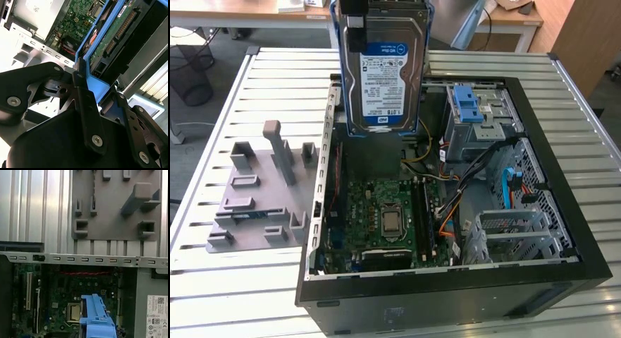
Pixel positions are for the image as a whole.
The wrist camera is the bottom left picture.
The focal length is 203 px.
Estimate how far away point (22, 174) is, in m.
0.490
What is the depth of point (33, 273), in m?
0.465
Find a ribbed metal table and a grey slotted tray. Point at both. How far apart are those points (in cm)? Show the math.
Ribbed metal table: at (48, 197), depth ≈ 48.8 cm
Grey slotted tray: at (114, 213), depth ≈ 47.9 cm
Gap in the image plane ≈ 16.3 cm
Depth gap = 48.8 − 47.9 = 0.9 cm
Straight-line distance = √(gap in the image plane² + depth gap²) = √(16.3² + 0.9²) = 16.3 cm
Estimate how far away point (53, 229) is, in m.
0.487
